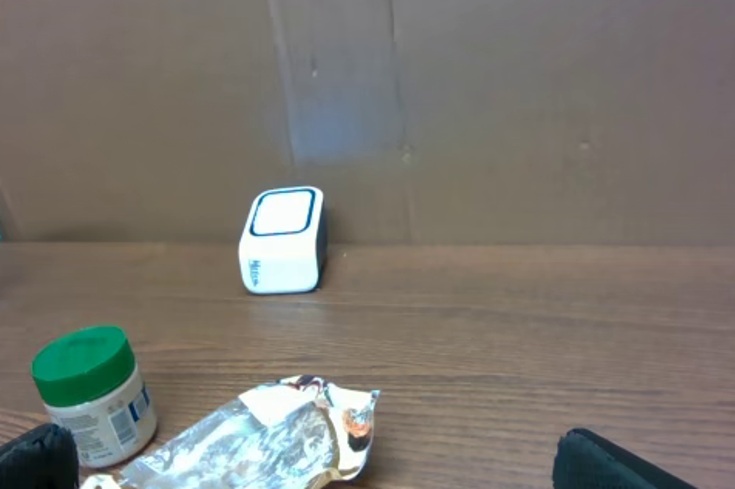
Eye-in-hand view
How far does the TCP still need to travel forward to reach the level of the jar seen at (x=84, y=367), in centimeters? The axial distance from the jaws to the jar seen at (x=84, y=367) is 20.0 centimeters.
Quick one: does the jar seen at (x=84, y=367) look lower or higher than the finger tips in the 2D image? In the 2D image, the jar seen at (x=84, y=367) appears higher than the finger tips.
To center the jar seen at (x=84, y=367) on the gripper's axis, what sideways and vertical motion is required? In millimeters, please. The alignment correction needed for the jar seen at (x=84, y=367) in the tool frame is 156 millimeters to the left and 126 millimeters down.
